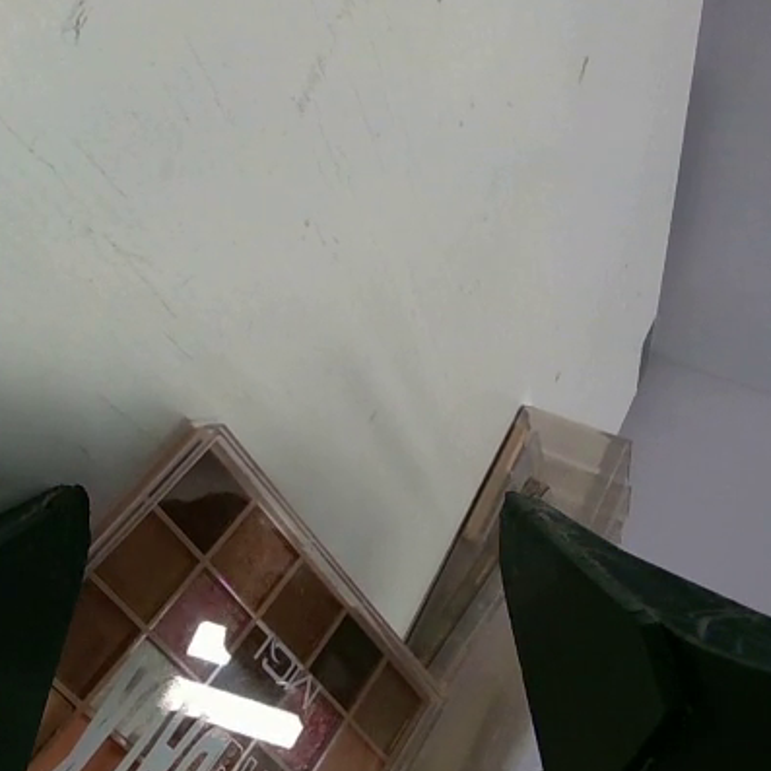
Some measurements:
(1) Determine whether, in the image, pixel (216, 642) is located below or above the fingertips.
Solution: below
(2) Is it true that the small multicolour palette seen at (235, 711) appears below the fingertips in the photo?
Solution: yes
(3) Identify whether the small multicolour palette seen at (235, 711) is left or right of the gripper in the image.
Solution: left
